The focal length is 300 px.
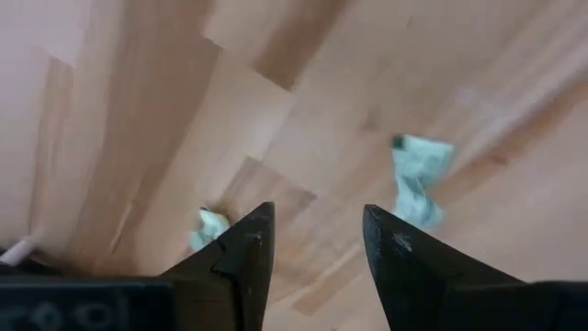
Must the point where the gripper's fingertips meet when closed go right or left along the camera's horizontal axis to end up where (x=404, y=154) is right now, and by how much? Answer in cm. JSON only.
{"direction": "right", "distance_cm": 4.2}

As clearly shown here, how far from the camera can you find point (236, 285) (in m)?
0.06

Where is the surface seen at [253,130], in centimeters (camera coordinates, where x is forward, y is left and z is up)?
(14.6, 2.1, 1.9)

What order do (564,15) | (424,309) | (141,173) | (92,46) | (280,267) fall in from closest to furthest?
(424,309) < (564,15) < (92,46) < (141,173) < (280,267)

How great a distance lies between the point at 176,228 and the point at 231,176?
0.193 ft

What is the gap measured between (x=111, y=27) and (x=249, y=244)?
11.6cm

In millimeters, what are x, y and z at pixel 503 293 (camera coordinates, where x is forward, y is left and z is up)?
(47, -33, -20)

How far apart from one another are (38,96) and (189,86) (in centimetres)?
8.0

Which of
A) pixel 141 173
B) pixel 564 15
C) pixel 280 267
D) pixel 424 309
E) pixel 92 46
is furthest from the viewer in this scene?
pixel 280 267

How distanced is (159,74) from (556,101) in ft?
0.57

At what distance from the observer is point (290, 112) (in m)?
0.14

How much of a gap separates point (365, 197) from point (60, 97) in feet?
0.54

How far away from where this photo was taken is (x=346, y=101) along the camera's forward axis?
13.4 cm

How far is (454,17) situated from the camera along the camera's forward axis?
0.11 m

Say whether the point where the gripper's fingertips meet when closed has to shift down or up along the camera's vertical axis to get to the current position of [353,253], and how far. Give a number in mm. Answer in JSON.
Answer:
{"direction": "down", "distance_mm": 34}

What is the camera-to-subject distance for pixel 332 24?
11.7cm

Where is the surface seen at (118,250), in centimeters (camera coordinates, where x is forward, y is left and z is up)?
(20.5, 12.4, -5.7)

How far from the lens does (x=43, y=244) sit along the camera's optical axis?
209mm

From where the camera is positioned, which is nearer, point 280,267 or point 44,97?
point 44,97

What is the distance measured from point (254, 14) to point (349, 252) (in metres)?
0.14

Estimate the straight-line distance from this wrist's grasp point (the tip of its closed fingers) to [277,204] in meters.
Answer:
0.06

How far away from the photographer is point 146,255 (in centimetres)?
20.4

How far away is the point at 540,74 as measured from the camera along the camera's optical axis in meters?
0.12

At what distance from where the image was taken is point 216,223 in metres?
0.17

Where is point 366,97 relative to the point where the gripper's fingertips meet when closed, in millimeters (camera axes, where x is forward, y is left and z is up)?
(22, -21, 50)

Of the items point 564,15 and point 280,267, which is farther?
point 280,267

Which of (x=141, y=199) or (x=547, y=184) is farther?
(x=141, y=199)
